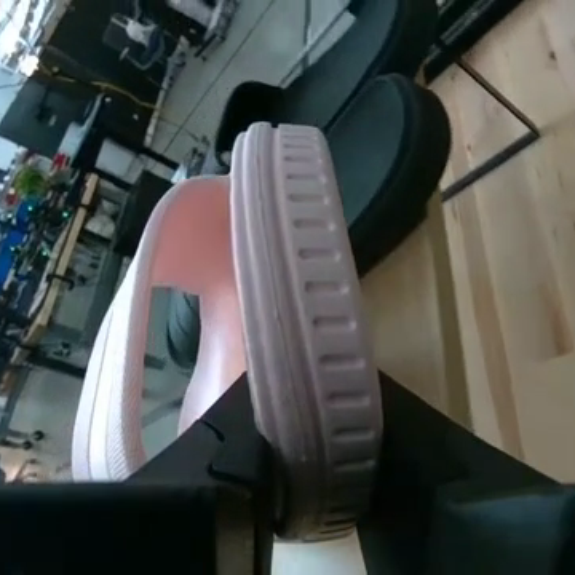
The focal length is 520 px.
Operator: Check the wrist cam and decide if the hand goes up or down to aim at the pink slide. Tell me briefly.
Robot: Up, toward the pink slide.
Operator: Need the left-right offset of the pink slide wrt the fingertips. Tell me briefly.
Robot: For the pink slide: 0.6 inches left.
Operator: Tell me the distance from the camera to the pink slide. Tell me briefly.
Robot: 3.4 inches from the camera.
